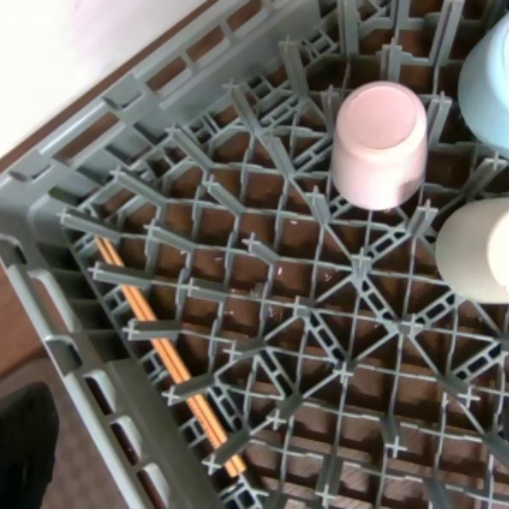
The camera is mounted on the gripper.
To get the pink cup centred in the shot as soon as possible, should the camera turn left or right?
right
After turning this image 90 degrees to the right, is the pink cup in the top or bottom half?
bottom
